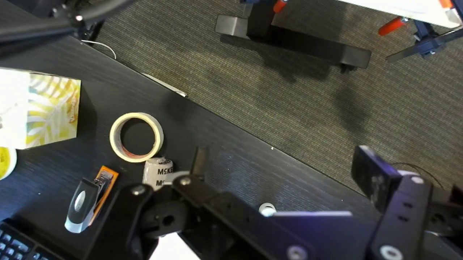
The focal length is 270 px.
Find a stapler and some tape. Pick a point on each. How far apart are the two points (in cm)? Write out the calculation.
Stapler: pixel (92, 191), depth ≈ 44.5 cm
Tape: pixel (134, 158), depth ≈ 50.0 cm
Gap across the image ≈ 7.1 cm
Depth gap = 50.0 − 44.5 = 5.5 cm
Straight-line distance = √(gap across the image² + depth gap²) = √(7.1² + 5.5²) = 9.0 cm
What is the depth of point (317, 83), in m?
1.219
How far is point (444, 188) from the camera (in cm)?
125.2
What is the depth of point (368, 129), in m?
1.234
